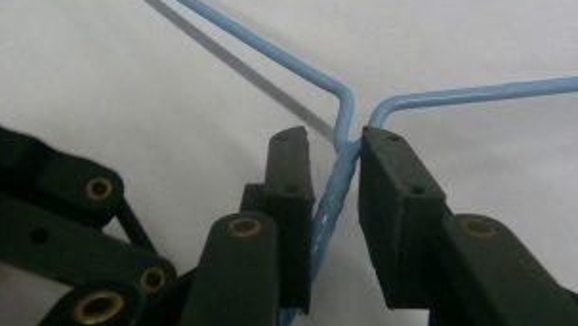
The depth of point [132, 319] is 5.3 centimetres.
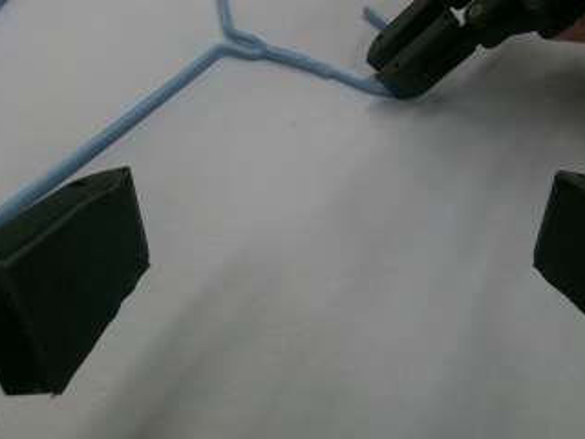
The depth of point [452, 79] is 20.1 centimetres.
